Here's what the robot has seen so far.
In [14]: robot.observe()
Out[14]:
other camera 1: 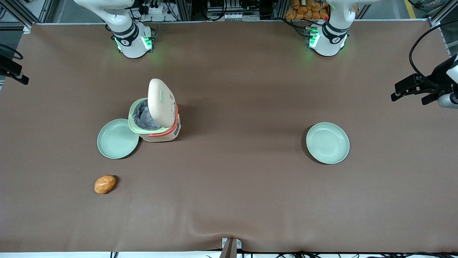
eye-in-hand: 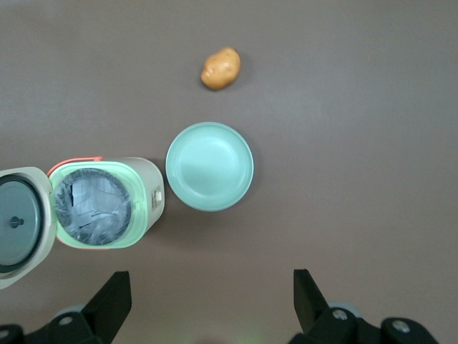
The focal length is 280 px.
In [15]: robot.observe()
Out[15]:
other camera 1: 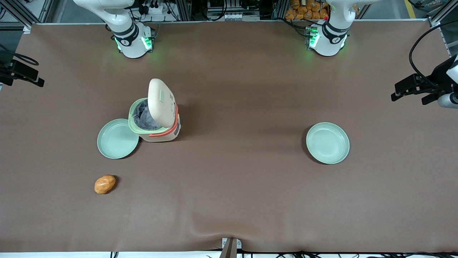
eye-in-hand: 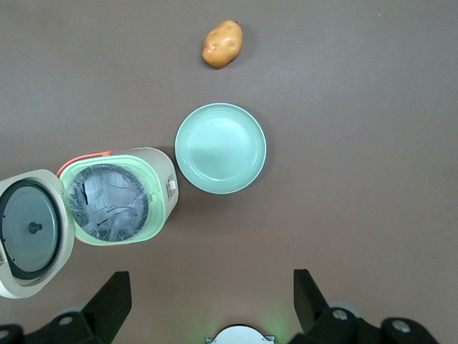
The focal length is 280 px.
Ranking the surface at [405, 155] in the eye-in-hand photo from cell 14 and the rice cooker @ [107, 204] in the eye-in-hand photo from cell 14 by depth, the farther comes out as the surface at [405, 155] in the eye-in-hand photo from cell 14.
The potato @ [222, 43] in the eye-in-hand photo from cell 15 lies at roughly 533 millimetres from the camera.
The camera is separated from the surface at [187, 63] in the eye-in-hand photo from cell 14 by 620 millimetres.
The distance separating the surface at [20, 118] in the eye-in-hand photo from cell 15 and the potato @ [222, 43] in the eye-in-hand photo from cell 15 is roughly 492 millimetres.
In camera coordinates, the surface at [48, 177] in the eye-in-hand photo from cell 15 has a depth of 454 millimetres.
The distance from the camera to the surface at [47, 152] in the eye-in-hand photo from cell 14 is 661 millimetres.
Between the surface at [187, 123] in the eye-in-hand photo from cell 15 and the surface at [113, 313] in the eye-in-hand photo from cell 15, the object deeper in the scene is the surface at [187, 123] in the eye-in-hand photo from cell 15.
